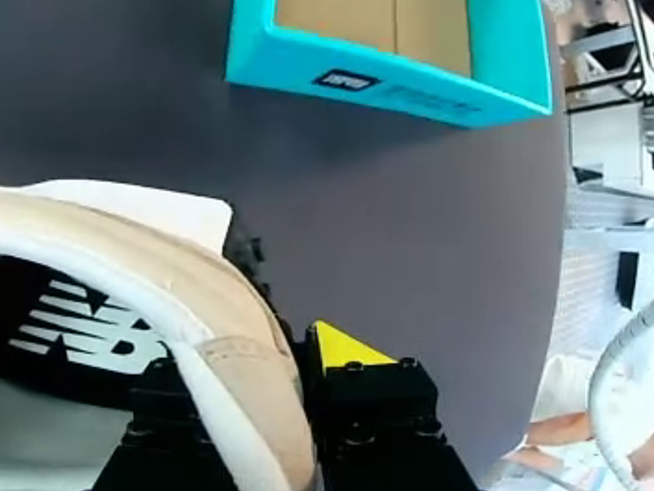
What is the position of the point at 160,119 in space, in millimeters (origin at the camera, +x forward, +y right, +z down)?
(342, -163, -121)

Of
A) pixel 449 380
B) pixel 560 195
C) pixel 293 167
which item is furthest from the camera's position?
pixel 560 195

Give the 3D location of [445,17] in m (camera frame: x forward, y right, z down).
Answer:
(0.484, 0.184, -0.325)

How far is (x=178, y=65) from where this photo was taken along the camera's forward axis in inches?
13.44

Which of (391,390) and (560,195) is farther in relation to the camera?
(560,195)

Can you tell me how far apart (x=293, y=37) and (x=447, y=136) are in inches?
12.59

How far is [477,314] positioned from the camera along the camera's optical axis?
58.1 centimetres

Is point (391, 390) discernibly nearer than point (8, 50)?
Yes

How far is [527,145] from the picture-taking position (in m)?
0.601

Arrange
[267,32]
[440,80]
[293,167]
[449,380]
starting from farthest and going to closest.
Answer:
1. [449,380]
2. [293,167]
3. [440,80]
4. [267,32]

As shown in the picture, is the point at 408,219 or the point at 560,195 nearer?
the point at 408,219

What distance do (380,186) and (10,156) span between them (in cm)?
41.5

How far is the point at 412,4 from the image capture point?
17.90 inches

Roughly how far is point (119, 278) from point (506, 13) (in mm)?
584

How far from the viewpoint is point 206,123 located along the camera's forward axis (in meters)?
0.364

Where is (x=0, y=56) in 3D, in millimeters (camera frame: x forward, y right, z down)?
(252, -324, -175)

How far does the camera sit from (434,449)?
75 millimetres

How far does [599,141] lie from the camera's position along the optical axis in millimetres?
1822

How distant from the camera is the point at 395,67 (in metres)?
0.305

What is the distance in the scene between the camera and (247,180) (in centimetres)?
39.2

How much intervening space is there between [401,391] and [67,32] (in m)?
0.414

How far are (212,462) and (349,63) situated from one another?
0.310 metres

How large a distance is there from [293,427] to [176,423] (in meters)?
0.026
